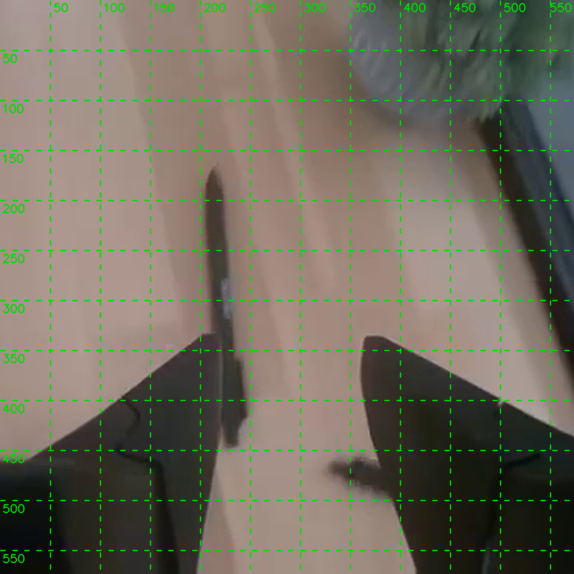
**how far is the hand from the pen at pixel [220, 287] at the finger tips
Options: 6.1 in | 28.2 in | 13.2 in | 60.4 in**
6.1 in

